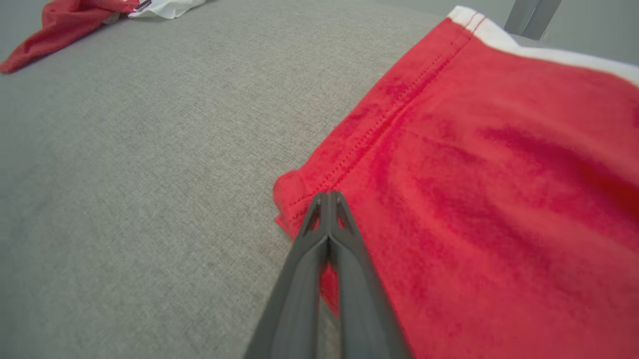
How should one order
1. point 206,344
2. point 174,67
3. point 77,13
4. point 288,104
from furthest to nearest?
point 77,13 > point 174,67 > point 288,104 > point 206,344

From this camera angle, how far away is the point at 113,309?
110mm

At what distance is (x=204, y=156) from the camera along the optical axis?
15.2 cm

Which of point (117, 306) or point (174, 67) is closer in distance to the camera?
point (117, 306)

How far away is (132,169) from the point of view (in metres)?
0.15

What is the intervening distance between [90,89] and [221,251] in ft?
0.74

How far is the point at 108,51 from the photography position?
0.865 feet

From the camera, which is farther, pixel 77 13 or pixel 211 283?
pixel 77 13

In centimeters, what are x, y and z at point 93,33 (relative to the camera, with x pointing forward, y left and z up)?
(31.0, 29.8, 19.4)

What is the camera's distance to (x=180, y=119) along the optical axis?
176 millimetres

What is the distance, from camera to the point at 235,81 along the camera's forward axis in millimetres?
196

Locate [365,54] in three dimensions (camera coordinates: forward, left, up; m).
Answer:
(0.205, -0.040, 0.104)

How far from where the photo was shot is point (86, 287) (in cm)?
11.6

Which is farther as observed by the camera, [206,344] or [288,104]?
[288,104]

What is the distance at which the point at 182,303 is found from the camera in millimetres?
108

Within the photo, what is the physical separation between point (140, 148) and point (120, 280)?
3.49 inches

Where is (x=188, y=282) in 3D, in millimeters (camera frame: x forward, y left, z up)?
(112, 60, -48)

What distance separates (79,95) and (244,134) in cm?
18.6

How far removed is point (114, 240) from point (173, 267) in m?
0.04

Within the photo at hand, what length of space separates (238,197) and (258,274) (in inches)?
1.71

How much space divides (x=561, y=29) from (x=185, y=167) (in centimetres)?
61.2

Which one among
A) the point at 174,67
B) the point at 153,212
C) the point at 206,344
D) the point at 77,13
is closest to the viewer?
the point at 206,344

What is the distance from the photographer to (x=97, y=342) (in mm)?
102
